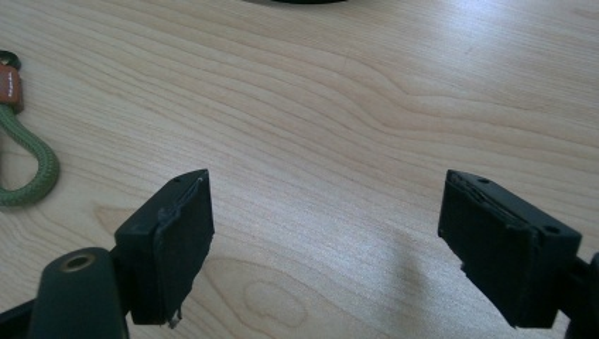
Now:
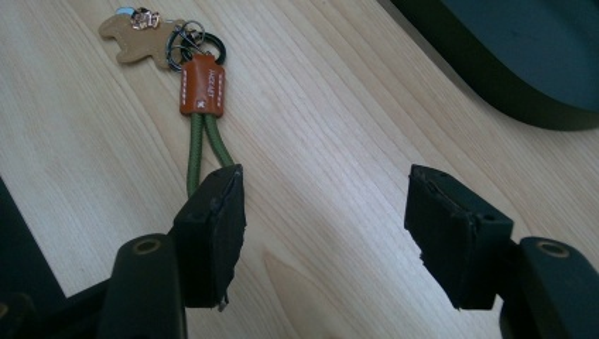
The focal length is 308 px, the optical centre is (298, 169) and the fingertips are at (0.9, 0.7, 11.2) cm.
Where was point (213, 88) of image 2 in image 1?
[3, 85]
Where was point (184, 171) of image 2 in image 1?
out of view
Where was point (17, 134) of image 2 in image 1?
out of view
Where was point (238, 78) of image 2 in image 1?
[37, 74]
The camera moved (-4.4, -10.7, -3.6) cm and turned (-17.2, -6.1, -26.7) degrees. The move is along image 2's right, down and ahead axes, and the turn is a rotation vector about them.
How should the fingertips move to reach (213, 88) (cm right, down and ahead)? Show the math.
In image 1: (3, 85)
Lens distortion: small
Corrected for the turn = (3, 85) rotated by (17.2, 6.1, 26.7) degrees = (104, -150)
Disparity in y = -150 - 88 = -238 px
Pixels from centre = -150 - 169 = -319 px
Depth = (focal length * move down - pixels from centre * move ahead) / disparity = (308 * (-10.7) - (-319) * (-3.6)) / (-238) = (-3295.6 - 1148.4) / (-238) = -4444 / (-238) = 18.7 cm
Right of the camera = (x - centre x) * depth / focal length = (213 - 298) * 18.7 / 308 = -5.2 cm
Down from the camera = (y - centre y) * depth / focal length = (88 - 169) * 18.7 / 308 = -4.9 cm
Offset = (right, down, depth) - fingertips = (-5.2, -4.9, 18.7) - (0.9, 0.7, 11.2) = (-6.1, -5.6, 7.5) cm
Between the fingers? no
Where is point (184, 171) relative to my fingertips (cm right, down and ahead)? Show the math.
In image 1: out of view, so can't triangulate
Depth by eye ~ 18.2 cm
Right of the camera = (x - centre x) * depth / focal length = (184 - 298) * 18.2 / 308 = -6.7 cm
Down from the camera = (y - centre y) * depth / focal length = (171 - 169) * 18.2 / 308 = 0.1 cm
Offset = (right, down, depth) - fingertips = (-6.7, 0.1, 18.2) - (0.9, 0.7, 11.2) = (-7.6, -0.6, 7.0) cm
Between the fingers? no
